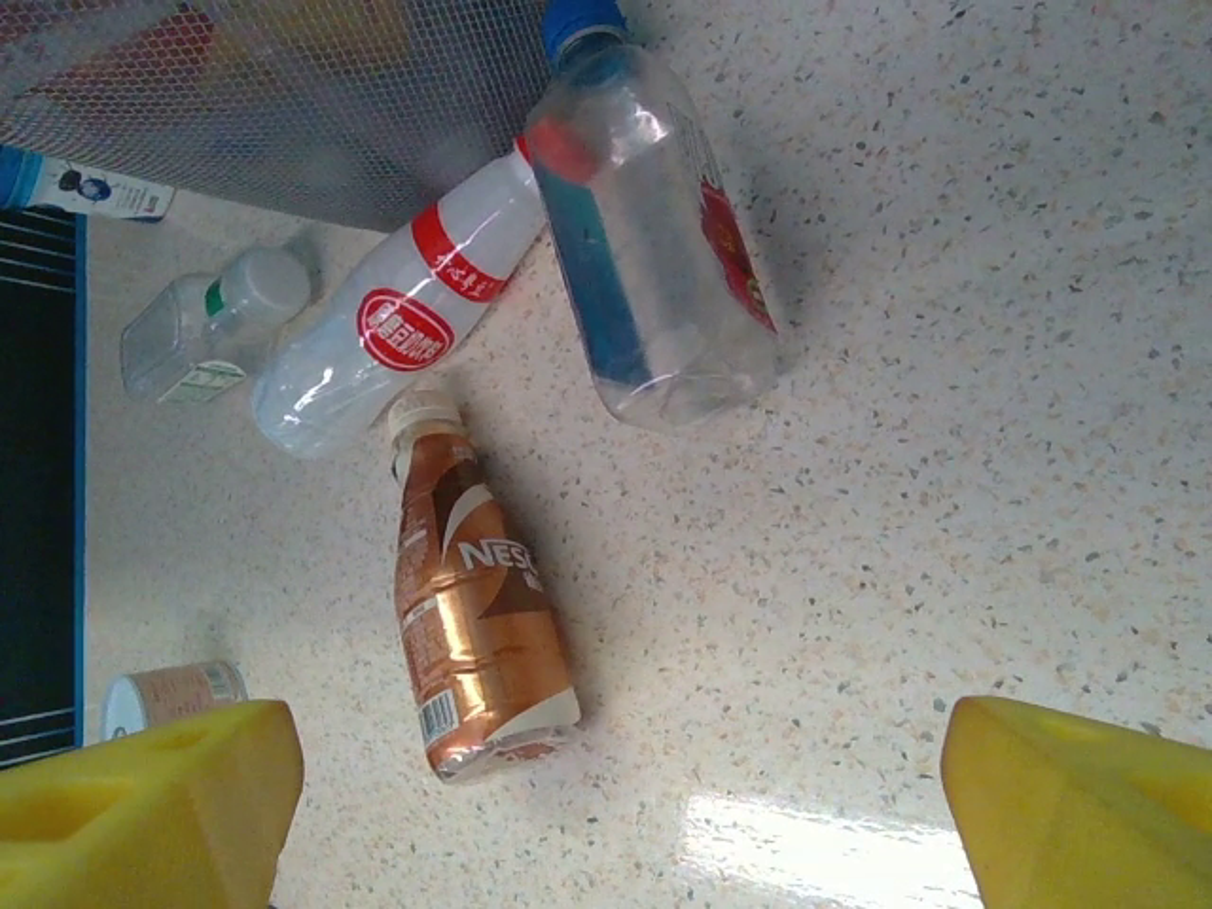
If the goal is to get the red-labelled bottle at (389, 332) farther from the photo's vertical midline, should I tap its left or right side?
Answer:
right
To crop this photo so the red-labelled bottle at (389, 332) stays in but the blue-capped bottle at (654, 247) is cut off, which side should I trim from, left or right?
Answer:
right
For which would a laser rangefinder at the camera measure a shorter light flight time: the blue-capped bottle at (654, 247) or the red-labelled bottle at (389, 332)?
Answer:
the blue-capped bottle
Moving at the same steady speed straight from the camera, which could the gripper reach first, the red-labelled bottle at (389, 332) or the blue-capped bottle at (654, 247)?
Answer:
the blue-capped bottle
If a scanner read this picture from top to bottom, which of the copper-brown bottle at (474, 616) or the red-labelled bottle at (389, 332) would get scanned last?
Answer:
the copper-brown bottle
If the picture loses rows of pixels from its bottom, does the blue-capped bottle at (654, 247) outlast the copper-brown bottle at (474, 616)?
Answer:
yes
